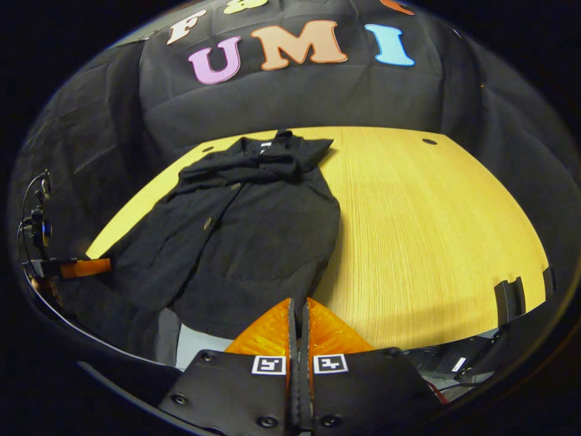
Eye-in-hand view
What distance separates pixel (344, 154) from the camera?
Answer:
About 20.1 in.
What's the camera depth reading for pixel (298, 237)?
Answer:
About 10.8 in.
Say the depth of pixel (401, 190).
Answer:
About 13.4 in.
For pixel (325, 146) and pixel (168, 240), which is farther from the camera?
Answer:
Pixel (325, 146).
